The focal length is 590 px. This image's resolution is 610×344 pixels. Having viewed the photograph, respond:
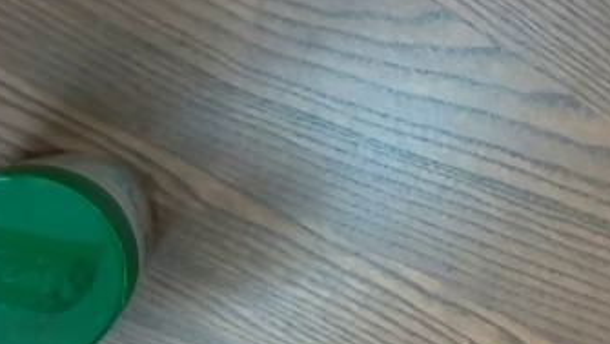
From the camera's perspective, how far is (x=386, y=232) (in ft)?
0.970

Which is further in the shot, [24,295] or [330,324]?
[330,324]

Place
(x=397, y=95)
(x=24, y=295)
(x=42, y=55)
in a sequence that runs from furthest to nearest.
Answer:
(x=397, y=95)
(x=42, y=55)
(x=24, y=295)

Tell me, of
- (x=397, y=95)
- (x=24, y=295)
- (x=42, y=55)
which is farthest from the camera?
(x=397, y=95)

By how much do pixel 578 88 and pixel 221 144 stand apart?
18.4 centimetres

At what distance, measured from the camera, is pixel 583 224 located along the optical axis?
0.309m

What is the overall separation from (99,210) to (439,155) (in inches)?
6.61

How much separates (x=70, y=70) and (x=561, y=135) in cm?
23.9

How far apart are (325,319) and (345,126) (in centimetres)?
9.7

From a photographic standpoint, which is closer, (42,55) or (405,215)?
(42,55)

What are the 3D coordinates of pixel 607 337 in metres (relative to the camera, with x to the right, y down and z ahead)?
(0.174, 0.095, 0.318)

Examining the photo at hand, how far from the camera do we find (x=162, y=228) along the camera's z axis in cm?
28.2

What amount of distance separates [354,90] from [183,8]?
8.4 cm

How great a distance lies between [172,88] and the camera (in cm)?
27.7

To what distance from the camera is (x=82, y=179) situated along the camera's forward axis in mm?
211

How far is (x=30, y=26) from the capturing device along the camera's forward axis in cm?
26.7

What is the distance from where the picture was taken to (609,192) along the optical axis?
1.015 ft

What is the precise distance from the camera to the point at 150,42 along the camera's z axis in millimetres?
274

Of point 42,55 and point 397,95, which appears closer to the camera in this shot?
point 42,55

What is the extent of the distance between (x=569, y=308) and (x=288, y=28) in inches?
8.34

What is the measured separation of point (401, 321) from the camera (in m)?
0.301

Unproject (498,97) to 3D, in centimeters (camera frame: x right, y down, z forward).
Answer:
(9.8, -3.8, 29.6)

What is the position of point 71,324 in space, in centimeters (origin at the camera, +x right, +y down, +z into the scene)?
(-7.6, 5.0, 19.7)
